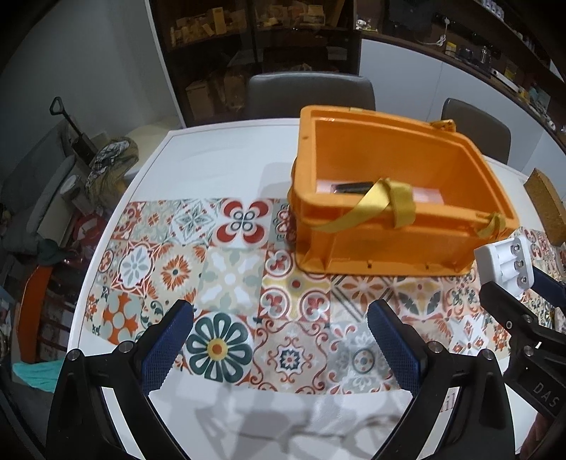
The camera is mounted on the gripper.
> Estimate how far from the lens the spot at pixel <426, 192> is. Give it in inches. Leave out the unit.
13.3
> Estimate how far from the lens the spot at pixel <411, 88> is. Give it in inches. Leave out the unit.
25.6
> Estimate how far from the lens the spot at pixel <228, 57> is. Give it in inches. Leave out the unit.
43.3
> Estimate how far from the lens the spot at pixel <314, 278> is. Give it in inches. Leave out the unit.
11.4
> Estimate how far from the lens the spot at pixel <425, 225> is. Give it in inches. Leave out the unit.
7.1
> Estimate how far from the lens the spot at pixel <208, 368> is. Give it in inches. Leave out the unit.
9.2
